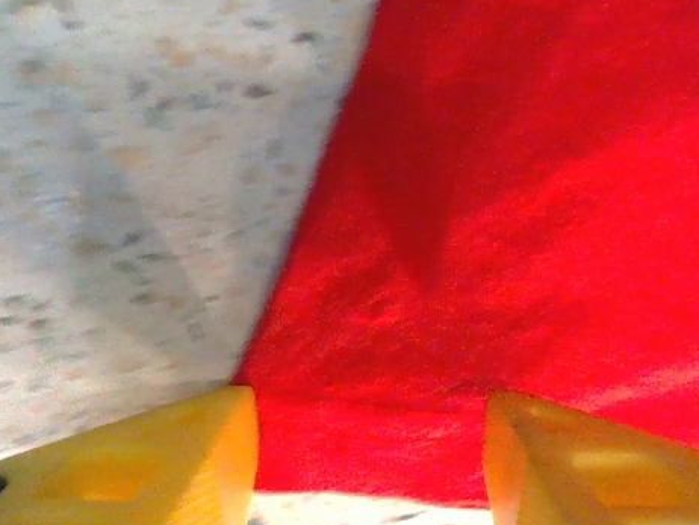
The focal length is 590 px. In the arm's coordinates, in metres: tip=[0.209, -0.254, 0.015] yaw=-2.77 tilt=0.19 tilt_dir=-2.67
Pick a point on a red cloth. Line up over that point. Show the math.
Red cloth: at (577, 205)
Going straight down, the gripper lands at: (363, 400)
Offset right in the picture ≈ 0.031 m
Offset up in the picture ≈ 0.034 m
Picture right, in the arm's axes = (cos(yaw), sin(yaw)) = (cos(-2.77), sin(-2.77)) = (-0.932, -0.363)
Picture up, in the arm's axes = (-sin(yaw), cos(yaw)) = (0.363, -0.932)
Move = offset right × picture right + offset up × picture up = 0.031 × (-0.932, -0.363) + 0.034 × (0.363, -0.932) = (-0.017, -0.043) m
Goal = tip + move = (0.209, -0.254) + (-0.017, -0.043) = (0.192, -0.297) m
Distance to move = √((-0.017)² + (-0.043)²) = 0.046 m
Lined up before moving (within 0.02 m)? 0.046 ≥ 0.02, so no
